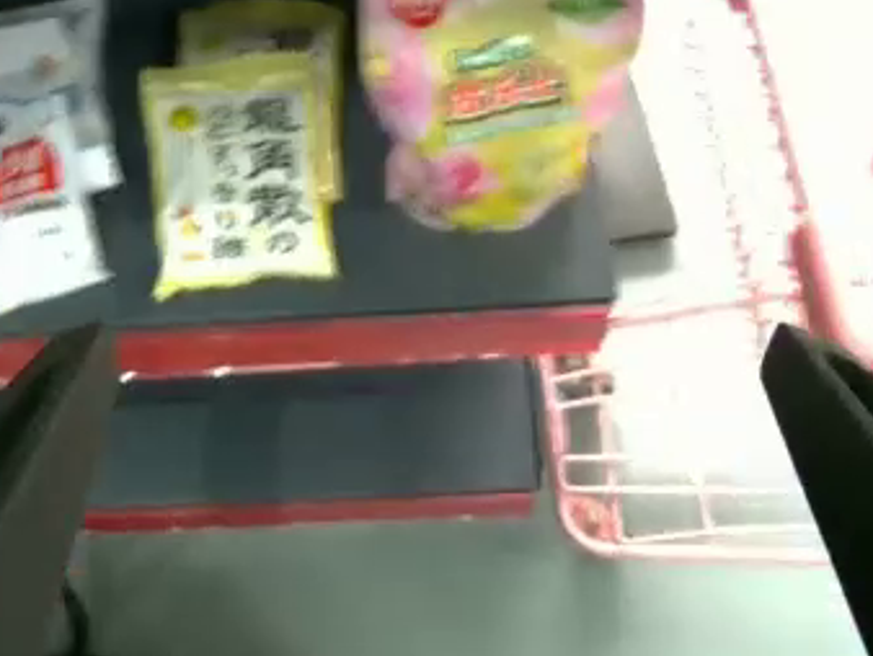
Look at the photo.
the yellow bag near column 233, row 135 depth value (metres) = 0.645
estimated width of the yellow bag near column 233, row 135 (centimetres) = 12.2
